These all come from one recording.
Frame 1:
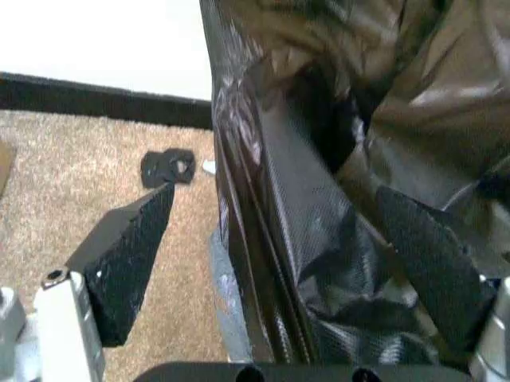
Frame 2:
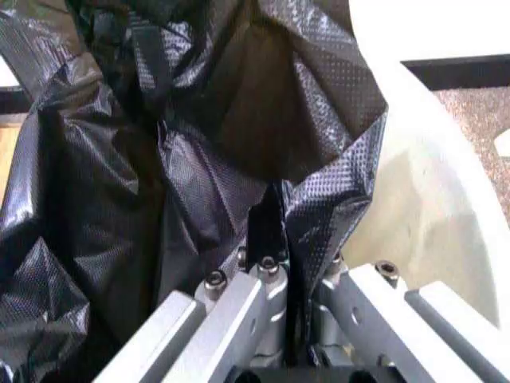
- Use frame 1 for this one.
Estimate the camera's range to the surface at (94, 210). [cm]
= 37.4
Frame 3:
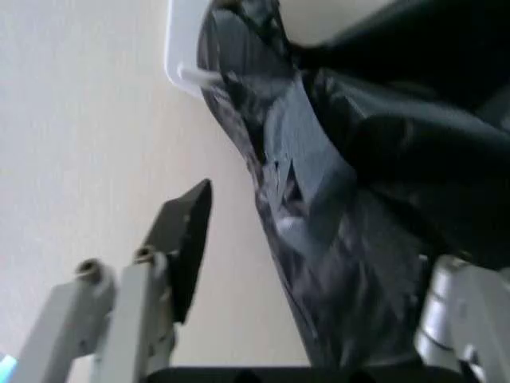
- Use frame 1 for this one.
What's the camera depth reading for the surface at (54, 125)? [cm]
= 41.7
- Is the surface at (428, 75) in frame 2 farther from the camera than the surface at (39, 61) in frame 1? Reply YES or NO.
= YES
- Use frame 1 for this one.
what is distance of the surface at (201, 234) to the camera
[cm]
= 40.3
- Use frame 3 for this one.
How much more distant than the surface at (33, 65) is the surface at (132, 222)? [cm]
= 5.2
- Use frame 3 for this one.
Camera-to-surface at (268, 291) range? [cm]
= 25.7
